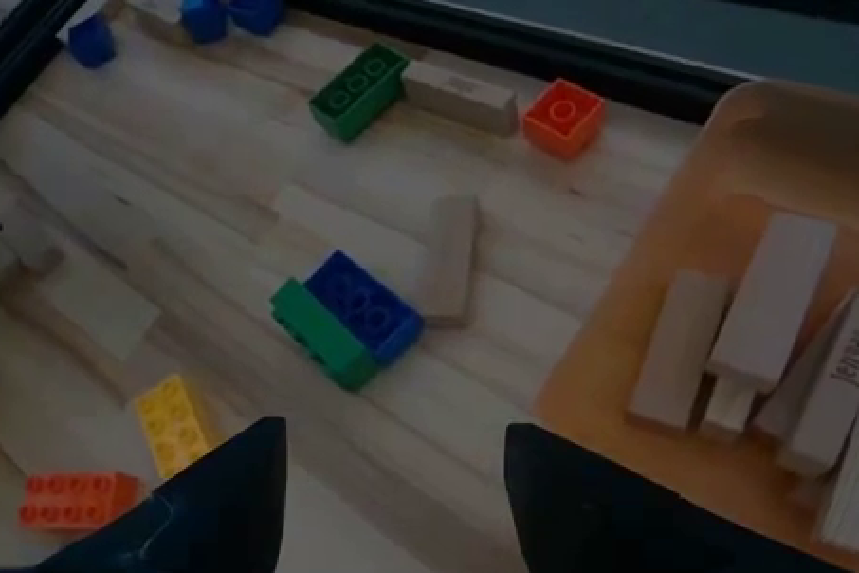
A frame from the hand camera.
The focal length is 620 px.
(1) to bring the orange tray @ (x=835, y=156) to the green brick @ (x=359, y=95), closer to camera or farther from camera?
Solution: farther
(2) On screen, relative to the green brick @ (x=359, y=95), is the tan wooden block @ (x=776, y=293) up or down?
Solution: down
(3) Which way do you shift the gripper sideways to widen the gap between it and the orange brick @ (x=564, y=116)?
Solution: left
(4) To get to the green brick @ (x=359, y=95), which way along the depth axis does the tan wooden block @ (x=776, y=293) move, closer to the camera or farther from it?
Solution: farther
(5) Please say whether the orange brick @ (x=564, y=116) appears left or right of the tan wooden block @ (x=776, y=293) in the photo.
Solution: left
